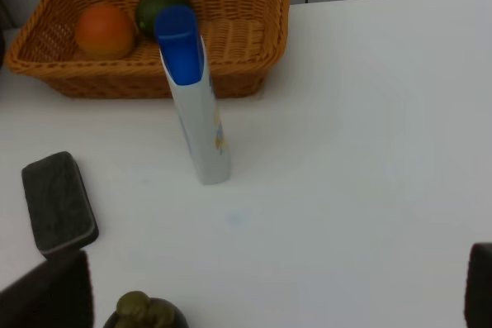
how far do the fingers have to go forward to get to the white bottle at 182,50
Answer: Around 25.8 cm.
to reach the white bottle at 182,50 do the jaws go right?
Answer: No.
